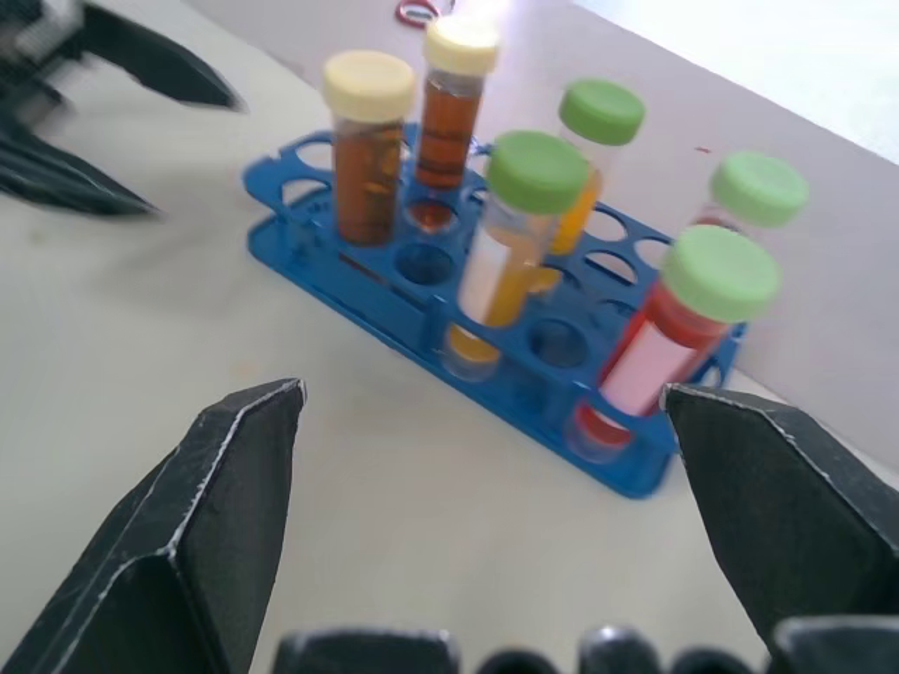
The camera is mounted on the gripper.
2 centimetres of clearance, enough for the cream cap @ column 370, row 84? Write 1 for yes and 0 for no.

0

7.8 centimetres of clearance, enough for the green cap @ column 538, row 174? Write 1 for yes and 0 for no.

1

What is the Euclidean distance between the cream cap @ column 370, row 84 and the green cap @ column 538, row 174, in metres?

A string stretched from the cream cap @ column 370, row 84 to the green cap @ column 538, row 174 would measure 0.072 metres.

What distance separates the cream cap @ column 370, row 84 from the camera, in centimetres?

The camera sees the cream cap @ column 370, row 84 at a depth of 20.1 centimetres.

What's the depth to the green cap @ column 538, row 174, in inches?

The camera sees the green cap @ column 538, row 174 at a depth of 7.3 inches.

